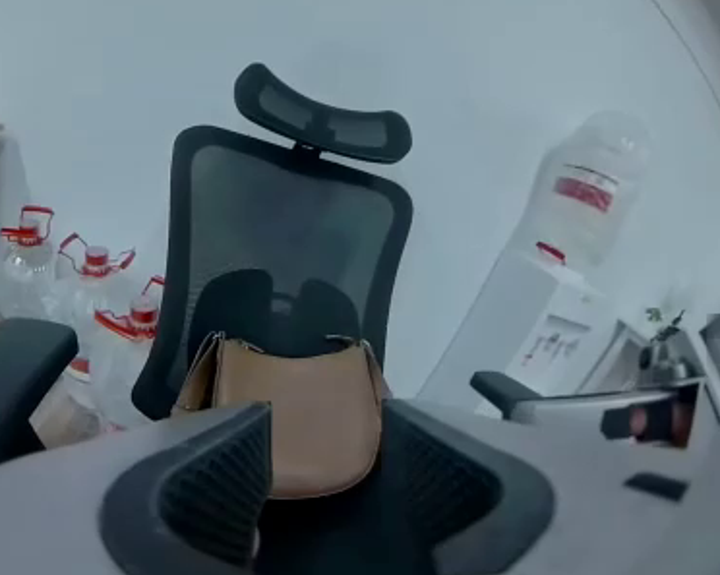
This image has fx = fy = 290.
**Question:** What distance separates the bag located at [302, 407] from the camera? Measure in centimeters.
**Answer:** About 44.7 centimeters.

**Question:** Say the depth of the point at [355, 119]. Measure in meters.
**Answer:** About 0.545 meters.

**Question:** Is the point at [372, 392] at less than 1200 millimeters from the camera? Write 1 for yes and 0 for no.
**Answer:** 1

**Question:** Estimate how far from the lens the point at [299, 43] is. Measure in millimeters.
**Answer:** About 581 millimeters.

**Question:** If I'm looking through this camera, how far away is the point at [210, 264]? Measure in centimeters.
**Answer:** About 46.6 centimeters.

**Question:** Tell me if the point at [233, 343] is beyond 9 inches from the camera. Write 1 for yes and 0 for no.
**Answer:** 1

